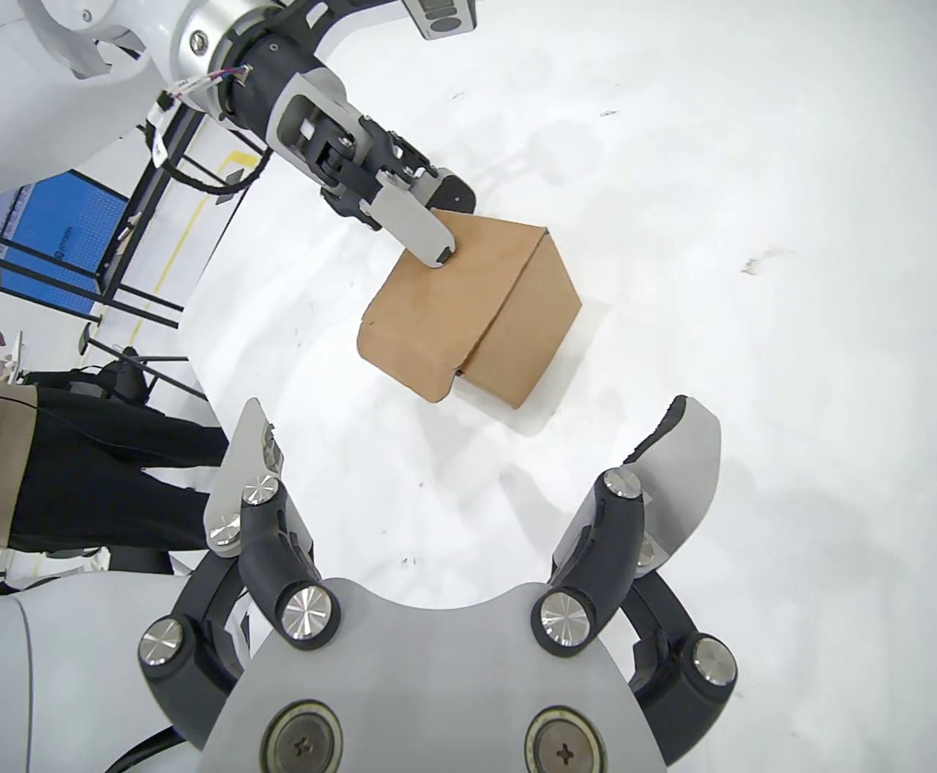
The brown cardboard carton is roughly 11 cm across.
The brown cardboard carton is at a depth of 17 cm.
